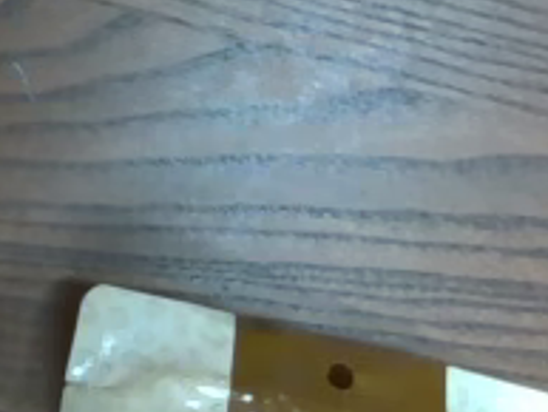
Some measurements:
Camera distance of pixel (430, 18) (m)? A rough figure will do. 0.28 m.
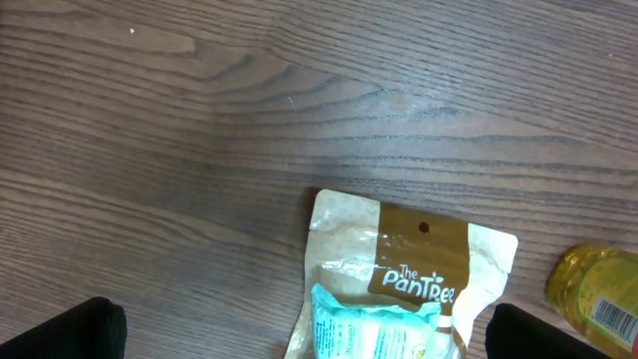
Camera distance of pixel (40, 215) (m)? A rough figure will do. 0.27 m.
